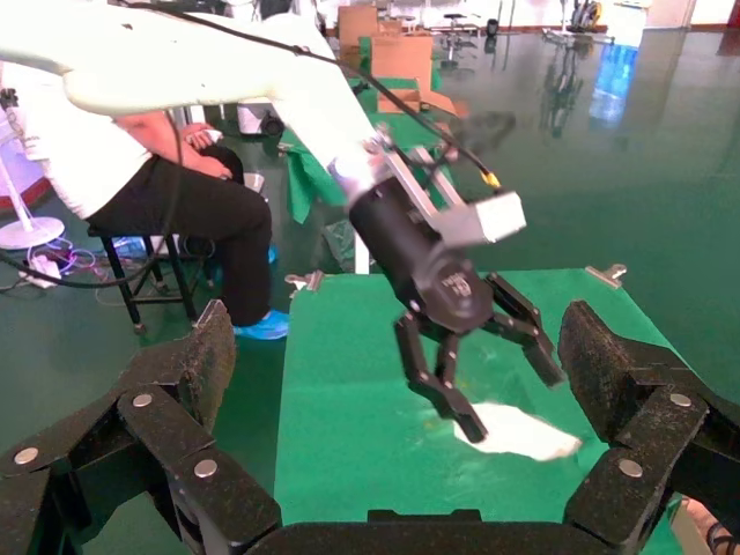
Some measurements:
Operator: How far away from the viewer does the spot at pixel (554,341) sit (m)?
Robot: 0.77 m
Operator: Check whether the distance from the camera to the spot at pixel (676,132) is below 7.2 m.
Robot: yep
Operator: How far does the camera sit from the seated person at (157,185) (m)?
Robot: 1.25 m
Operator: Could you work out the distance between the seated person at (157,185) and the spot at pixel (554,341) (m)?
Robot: 1.00 m
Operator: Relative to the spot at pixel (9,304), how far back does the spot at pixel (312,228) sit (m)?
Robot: 0.59 m
